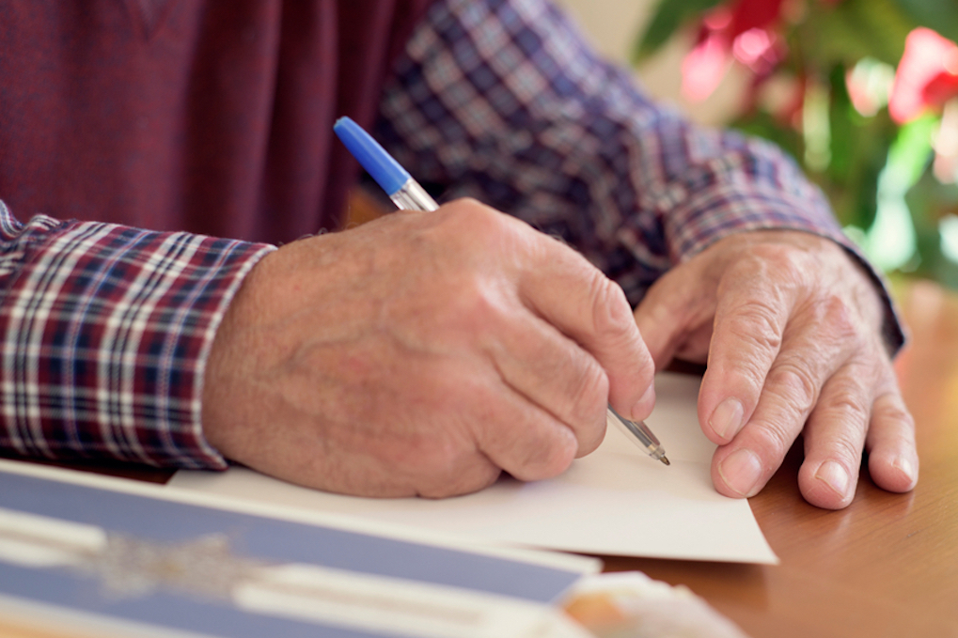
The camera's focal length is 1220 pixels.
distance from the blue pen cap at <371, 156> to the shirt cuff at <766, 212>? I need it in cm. Roughly 14.6 cm.
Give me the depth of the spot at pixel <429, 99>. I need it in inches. Roughly 20.3 in.
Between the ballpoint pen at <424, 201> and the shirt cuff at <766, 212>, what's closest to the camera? The ballpoint pen.
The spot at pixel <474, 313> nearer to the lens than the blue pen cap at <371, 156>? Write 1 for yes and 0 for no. 1
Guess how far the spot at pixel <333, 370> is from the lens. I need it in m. Roughly 0.265 m.
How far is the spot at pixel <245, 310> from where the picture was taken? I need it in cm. Roughly 27.2 cm.
